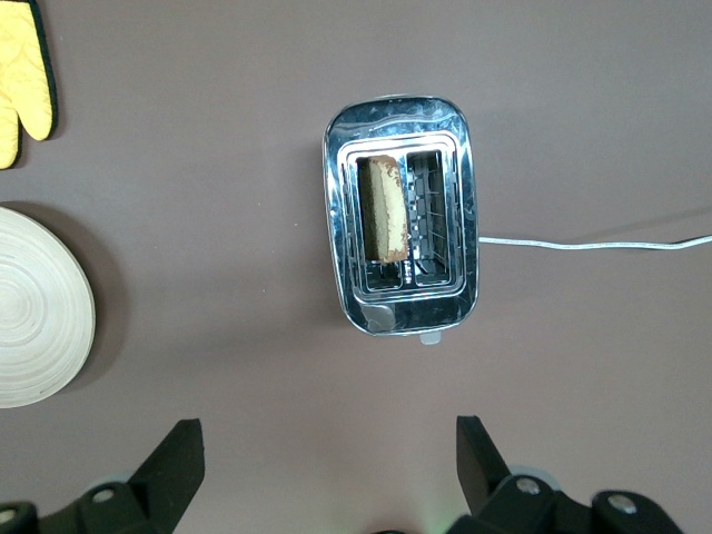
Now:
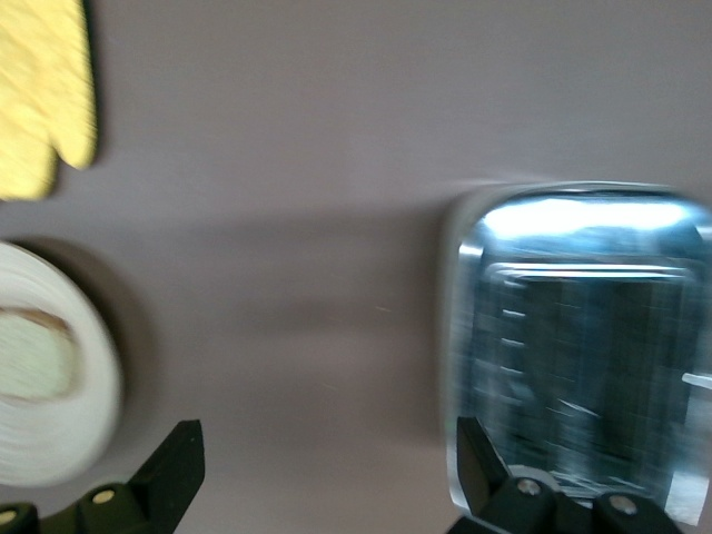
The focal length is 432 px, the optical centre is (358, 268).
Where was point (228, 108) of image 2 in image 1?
[162, 85]
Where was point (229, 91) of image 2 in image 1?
[162, 72]
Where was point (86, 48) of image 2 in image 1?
[40, 44]
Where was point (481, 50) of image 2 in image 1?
[342, 31]
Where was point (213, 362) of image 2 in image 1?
[169, 286]
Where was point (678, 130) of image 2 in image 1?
[477, 77]
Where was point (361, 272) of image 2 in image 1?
[276, 199]
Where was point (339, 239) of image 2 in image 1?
[258, 176]
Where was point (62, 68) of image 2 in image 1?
[22, 61]
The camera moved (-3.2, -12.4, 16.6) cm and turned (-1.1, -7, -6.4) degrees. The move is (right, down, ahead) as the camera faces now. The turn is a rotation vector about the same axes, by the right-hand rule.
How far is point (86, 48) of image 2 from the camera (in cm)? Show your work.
In image 1: (40, 44)
Lens distortion: small
With the camera's turn undone = (40, 44) rotated by (1.1, 7, 6.4) degrees = (137, 21)
Parallax in x = 137 - 86 = 51 px
Pixels from centre = 137 - 358 = -221 px
Depth = (focal length × move right - pixels from centre × move ahead) / parallax = (432 × (-3.2) - (-221) × 16.6) / 51 = (-1382.4 - (-3668.6)) / 51 = 2286.2 / 51 = 44.8 cm
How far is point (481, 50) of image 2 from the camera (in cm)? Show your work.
In image 1: (342, 31)
Lens distortion: small
With the camera's turn undone = (342, 31) rotated by (1.1, 7, 6.4) degrees = (422, 21)
Parallax in x = 422 - 481 = -59 px
Pixels from centre = 422 - 358 = 64 px
Depth = (focal length × move right - pixels from centre × move ahead) / parallax = (432 × (-3.2) - 64 × 16.6) / (-59) = (-1382.4 - 1062.4) / (-59) = -2444.8 / (-59) = 41.4 cm
